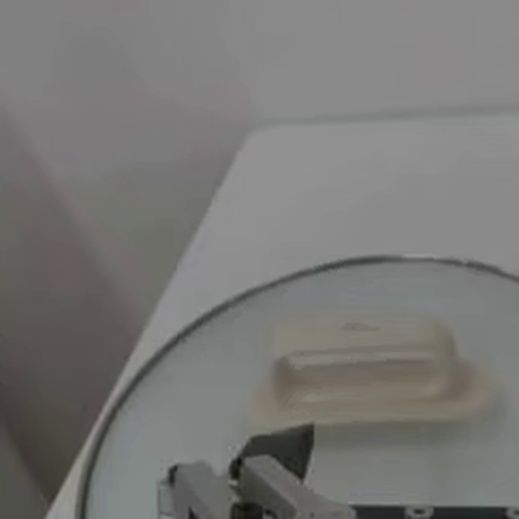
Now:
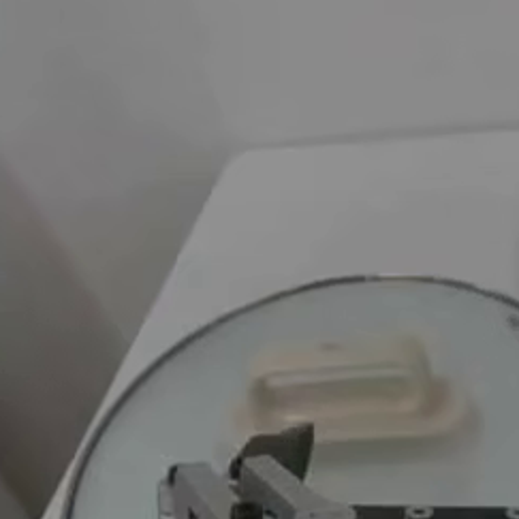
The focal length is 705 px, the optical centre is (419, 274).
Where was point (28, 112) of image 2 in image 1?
[45, 85]
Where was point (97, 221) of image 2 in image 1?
[113, 197]
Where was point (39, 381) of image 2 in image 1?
[53, 357]
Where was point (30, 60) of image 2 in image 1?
[48, 33]
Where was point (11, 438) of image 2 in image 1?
[25, 414]
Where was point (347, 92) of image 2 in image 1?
[368, 70]
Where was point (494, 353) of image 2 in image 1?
[518, 338]
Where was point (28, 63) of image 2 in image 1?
[46, 35]
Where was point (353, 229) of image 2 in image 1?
[373, 209]
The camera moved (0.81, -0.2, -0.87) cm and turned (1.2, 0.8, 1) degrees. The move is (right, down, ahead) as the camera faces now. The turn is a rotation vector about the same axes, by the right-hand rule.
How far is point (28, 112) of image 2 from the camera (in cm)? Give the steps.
In image 1: (45, 85)
Lens distortion: small
Without the rotation = (45, 85) rotated by (-1.2, -0.8, -1) degrees = (31, 106)
Parallax in y = 106 - 112 = -6 px, too small to triangulate
Depth by eye ≈ 61.8 cm
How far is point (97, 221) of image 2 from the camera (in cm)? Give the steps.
In image 1: (113, 197)
Lens distortion: small
Without the rotation = (113, 197) rotated by (-1.2, -0.8, -1) degrees = (101, 217)
Parallax in x = 101 - 97 = 4 px, too small to triangulate
Depth by eye ≈ 68.3 cm
